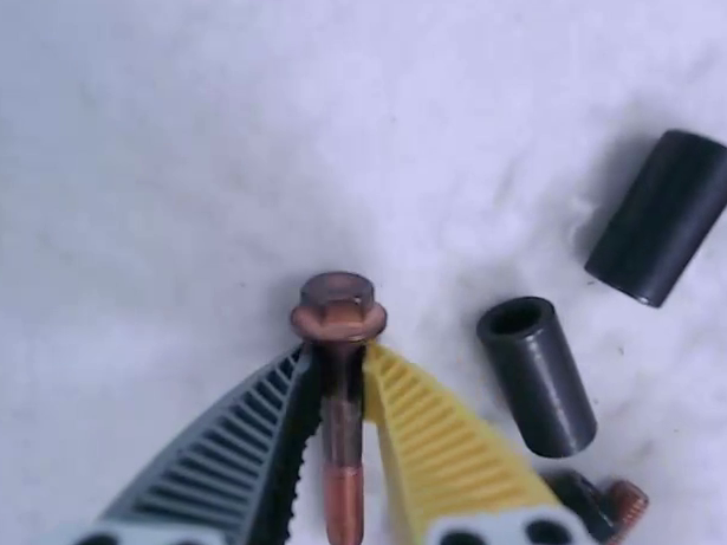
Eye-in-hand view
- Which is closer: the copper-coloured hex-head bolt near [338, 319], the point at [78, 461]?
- The copper-coloured hex-head bolt near [338, 319]
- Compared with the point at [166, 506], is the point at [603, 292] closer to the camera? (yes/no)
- No
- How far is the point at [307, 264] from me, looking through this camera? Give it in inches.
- 4.8 inches
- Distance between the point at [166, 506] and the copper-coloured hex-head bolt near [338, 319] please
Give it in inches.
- 1.8 inches
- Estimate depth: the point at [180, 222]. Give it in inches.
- 4.7 inches
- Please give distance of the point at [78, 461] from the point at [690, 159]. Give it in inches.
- 6.1 inches
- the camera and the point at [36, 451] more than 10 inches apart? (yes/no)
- No
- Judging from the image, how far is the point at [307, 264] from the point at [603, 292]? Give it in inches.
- 2.8 inches
